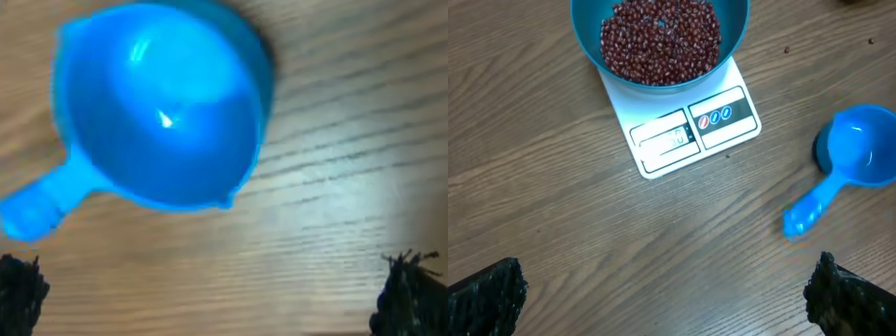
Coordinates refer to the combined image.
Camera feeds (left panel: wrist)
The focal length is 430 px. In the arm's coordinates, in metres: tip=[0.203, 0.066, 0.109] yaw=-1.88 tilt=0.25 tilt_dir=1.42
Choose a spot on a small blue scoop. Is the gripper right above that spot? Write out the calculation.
Small blue scoop: at (160, 102)
Spot straight below the gripper: (280, 89)
Error right in the picture ≈ -0.056 m
Error up in the picture ≈ -0.008 m
Picture right, in the arm's axes = (cos(yaw), sin(yaw)) = (cos(-1.88), sin(-1.88)) = (-0.304, -0.953)
Picture up, in the arm's axes = (-sin(yaw), cos(yaw)) = (0.953, -0.304)
Move = error right · picture right + error up · picture up = -0.056 · (-0.304, -0.953) + (-0.008) · (0.953, -0.304) = (0.009, 0.056) m
Target = tip + move = (0.203, 0.066) + (0.009, 0.056) = (0.212, 0.122) m
Length of the move = √(0.009² + 0.056²) = 0.057 m
Lined up (within 0.02 m)? 0.057 ≥ 0.02, so no
